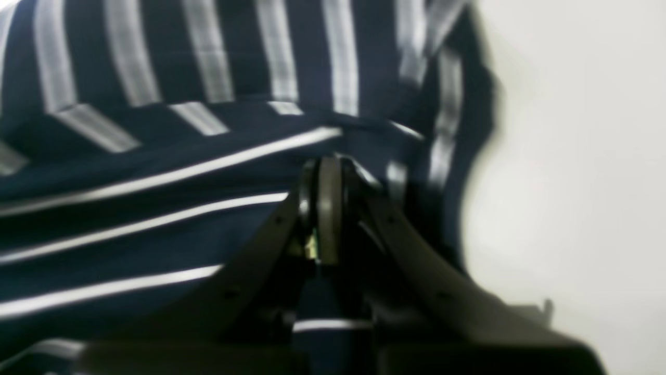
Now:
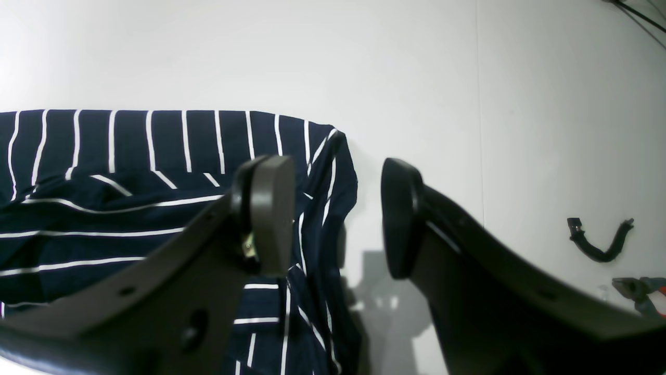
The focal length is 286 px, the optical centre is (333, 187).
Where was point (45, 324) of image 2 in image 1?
on the gripper
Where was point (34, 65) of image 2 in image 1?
out of view
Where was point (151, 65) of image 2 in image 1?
out of view
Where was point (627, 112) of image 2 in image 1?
out of view
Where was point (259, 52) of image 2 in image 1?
out of view
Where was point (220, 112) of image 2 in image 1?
out of view
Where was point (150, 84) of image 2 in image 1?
out of view
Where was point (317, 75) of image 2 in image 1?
out of view
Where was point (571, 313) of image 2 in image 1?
on the gripper
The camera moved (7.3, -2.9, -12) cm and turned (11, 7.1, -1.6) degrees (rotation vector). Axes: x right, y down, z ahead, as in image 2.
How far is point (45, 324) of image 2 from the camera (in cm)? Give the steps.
Same point in image 1: it moves with the camera, so can't triangulate
Depth: about 4.3 cm
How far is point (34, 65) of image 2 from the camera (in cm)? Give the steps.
Same point in image 1: out of view, so can't triangulate
Depth: about 24.0 cm
